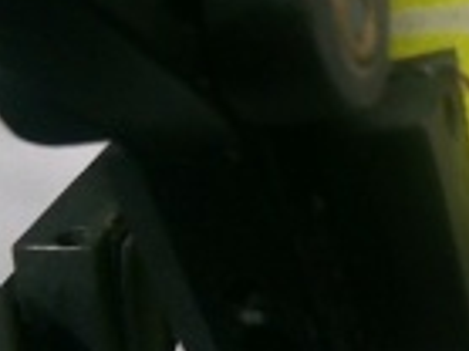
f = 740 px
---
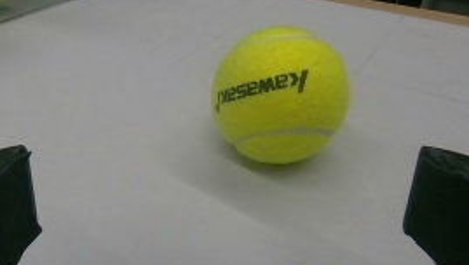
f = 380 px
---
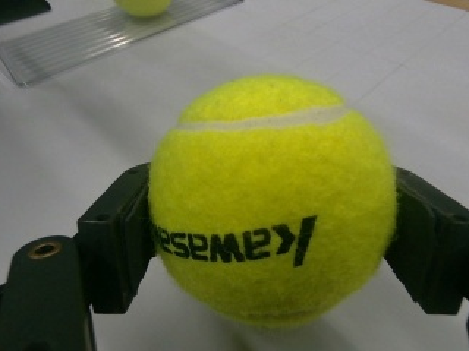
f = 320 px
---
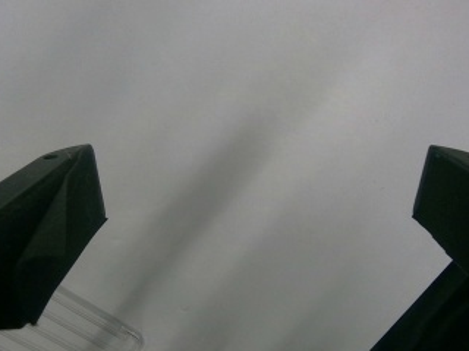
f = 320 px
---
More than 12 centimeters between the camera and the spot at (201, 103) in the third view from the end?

yes

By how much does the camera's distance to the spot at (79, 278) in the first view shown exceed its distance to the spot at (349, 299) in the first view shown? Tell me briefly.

Roughly 2.1 centimeters.

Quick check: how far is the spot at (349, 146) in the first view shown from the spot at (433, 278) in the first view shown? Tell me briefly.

Estimated: 1.1 centimeters.

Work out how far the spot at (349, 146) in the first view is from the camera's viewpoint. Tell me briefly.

The spot at (349, 146) in the first view sits about 4.5 centimeters away.

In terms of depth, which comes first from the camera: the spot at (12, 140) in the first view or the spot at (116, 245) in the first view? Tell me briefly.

The spot at (116, 245) in the first view sits closer.

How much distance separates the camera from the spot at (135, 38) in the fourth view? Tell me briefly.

Around 15.0 centimeters.

